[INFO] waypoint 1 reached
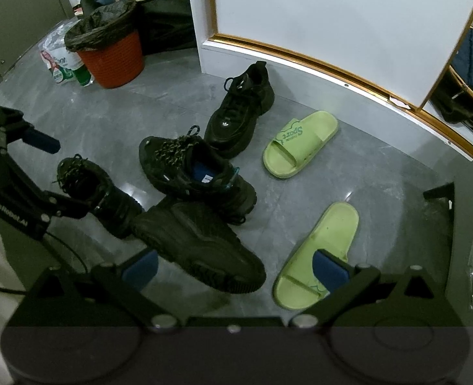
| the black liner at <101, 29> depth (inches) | 18 |
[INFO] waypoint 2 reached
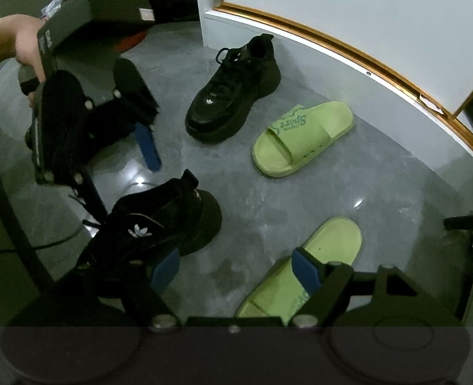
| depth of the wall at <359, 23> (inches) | 12 |
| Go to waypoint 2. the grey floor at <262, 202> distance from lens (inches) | 16 |
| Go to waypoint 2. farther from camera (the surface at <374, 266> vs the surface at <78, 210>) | surface at <78, 210> |
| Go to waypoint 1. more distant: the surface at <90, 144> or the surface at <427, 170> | surface at <90, 144> |
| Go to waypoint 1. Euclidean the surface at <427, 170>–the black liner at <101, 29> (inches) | 36 |
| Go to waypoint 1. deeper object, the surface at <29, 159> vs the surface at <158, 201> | surface at <29, 159> |
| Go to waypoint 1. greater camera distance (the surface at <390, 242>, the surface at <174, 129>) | surface at <174, 129> |
